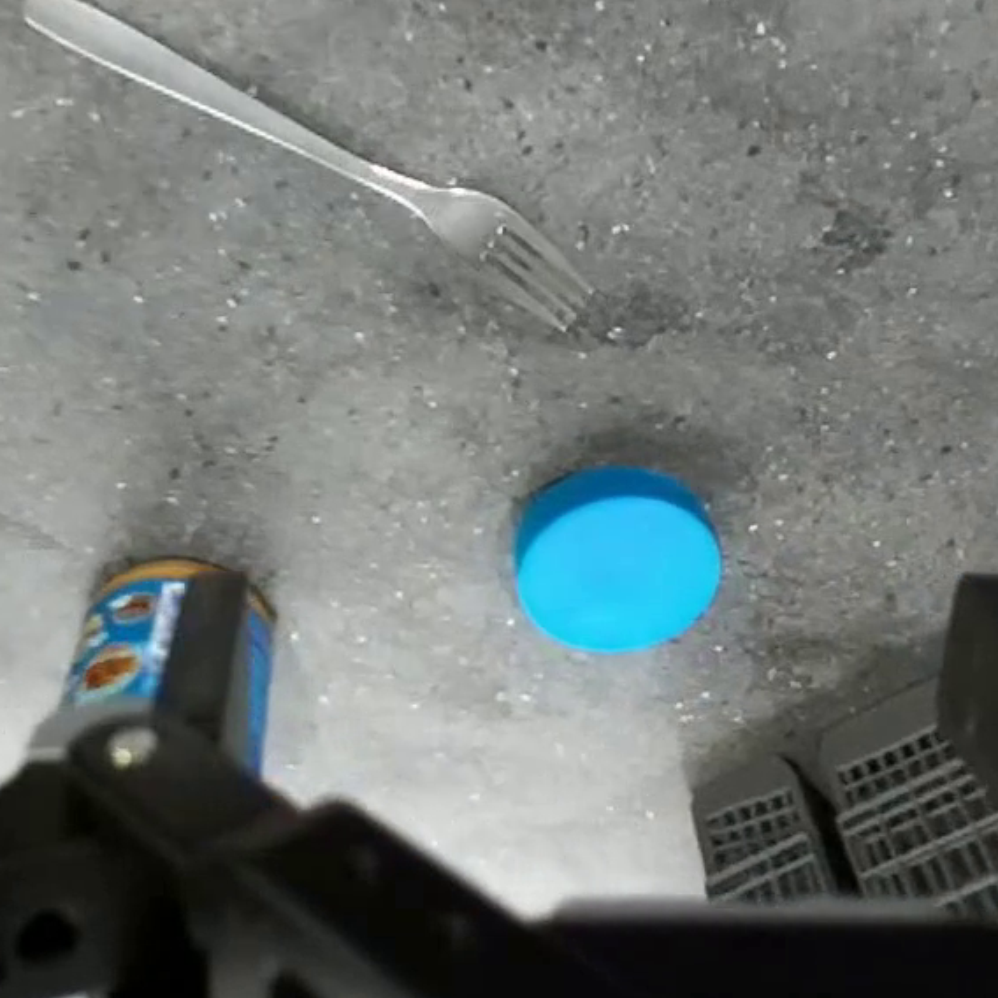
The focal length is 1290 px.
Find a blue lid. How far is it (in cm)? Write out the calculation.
Location: (615, 554)
Edge pixels: (515, 560), (721, 560)
Apparent span = 721 − 515 = 206 px
True span ≈ 7.1 cm
Depth = focal length × true span ÷ apparent span = 1290 × 7.1 ÷ 206 = 44.5 cm
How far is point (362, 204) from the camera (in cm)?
39.5
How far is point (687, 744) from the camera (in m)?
0.534
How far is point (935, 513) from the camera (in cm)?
46.3
